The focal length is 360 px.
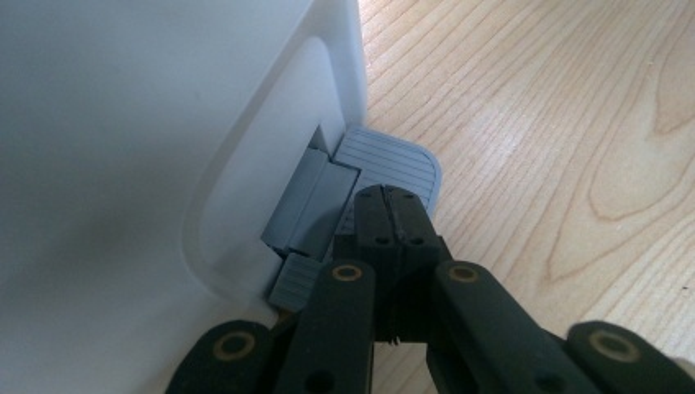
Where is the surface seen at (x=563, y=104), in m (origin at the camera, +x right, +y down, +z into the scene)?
(0.084, -0.036, 0.138)

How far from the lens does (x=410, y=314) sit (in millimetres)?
79

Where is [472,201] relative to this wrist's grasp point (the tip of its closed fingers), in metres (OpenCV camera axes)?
(0.035, -0.006, 0.013)

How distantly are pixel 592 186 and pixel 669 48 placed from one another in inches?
2.96

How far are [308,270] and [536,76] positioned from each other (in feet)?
0.404

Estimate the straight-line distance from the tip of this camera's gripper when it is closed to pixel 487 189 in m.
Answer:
0.044

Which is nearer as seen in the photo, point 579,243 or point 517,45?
point 579,243

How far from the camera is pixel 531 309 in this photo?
0.108 metres

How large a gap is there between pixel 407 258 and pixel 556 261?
66 mm

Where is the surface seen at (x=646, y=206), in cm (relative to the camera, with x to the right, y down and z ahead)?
(9.9, 0.3, 11.7)

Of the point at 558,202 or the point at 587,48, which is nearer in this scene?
the point at 558,202

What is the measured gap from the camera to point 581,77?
142 millimetres

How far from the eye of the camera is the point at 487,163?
132 millimetres

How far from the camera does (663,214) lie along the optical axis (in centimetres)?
11.5

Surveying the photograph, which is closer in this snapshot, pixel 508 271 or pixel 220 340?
pixel 220 340

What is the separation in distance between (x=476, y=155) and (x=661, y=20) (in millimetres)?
105

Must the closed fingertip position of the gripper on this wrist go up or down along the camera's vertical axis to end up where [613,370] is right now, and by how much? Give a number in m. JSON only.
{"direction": "down", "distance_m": 0.017}

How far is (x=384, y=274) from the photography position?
77 mm

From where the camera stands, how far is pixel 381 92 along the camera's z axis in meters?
0.152

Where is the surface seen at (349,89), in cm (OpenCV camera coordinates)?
(0.1, -3.4, 11.4)

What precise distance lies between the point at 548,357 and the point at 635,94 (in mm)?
134

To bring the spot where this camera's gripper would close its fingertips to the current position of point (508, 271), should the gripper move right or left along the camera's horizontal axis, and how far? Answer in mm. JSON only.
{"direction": "right", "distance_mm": 42}

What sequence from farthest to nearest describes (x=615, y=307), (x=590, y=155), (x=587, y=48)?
1. (x=587, y=48)
2. (x=590, y=155)
3. (x=615, y=307)

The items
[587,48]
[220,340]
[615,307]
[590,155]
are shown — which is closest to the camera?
[220,340]

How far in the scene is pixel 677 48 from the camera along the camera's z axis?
14.3 cm

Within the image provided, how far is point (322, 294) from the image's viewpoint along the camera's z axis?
6.4 centimetres
